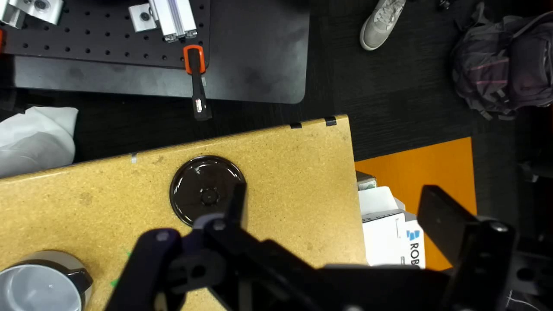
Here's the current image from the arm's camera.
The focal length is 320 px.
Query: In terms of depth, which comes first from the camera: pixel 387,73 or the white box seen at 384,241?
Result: Between pixel 387,73 and the white box seen at 384,241, the one that comes first in depth is the white box seen at 384,241.
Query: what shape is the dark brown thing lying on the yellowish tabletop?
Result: it's round, like a disc.
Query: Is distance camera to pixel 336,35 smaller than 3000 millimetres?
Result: yes
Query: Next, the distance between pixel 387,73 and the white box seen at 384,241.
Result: Taking depth into account, pixel 387,73 and the white box seen at 384,241 are 933 millimetres apart.
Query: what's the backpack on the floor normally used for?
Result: carrying your things around
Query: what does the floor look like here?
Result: it's a very dark, nearly black floor.
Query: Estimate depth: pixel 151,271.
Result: Measured from the camera, pixel 151,271 is 90 millimetres away.
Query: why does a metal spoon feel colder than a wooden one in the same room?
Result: metal conducts heat away from your hand faster than wood does.
